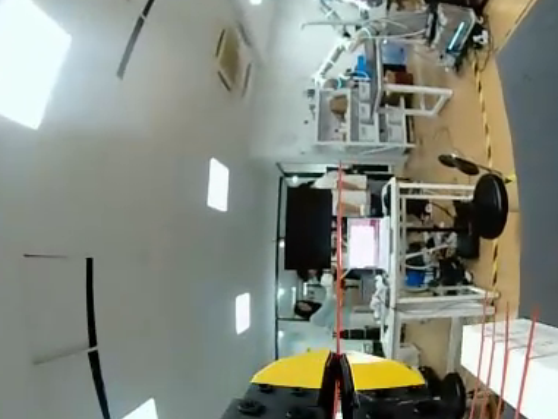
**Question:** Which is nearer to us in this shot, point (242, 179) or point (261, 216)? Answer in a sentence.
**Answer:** Pretty sure it's point (242, 179).

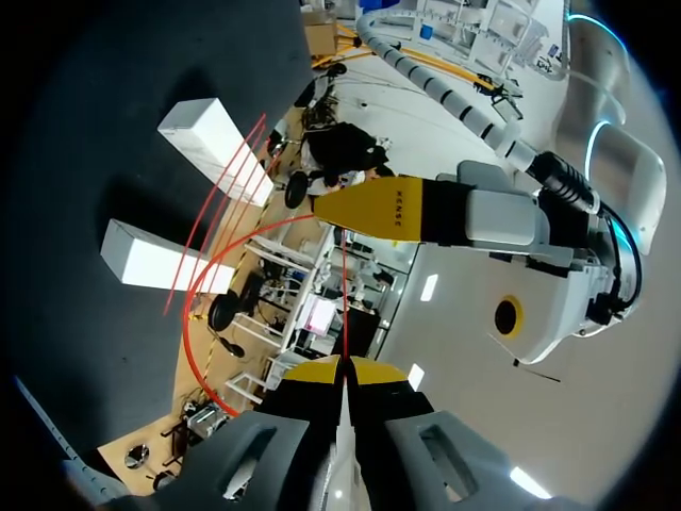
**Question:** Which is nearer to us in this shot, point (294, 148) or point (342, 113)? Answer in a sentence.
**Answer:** Pretty sure it's point (294, 148).

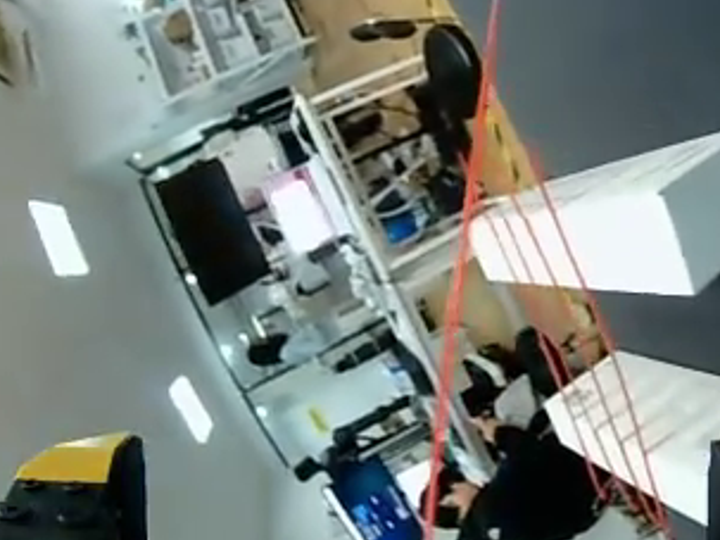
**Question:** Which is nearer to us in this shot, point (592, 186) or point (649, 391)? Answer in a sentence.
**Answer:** Pretty sure it's point (592, 186).

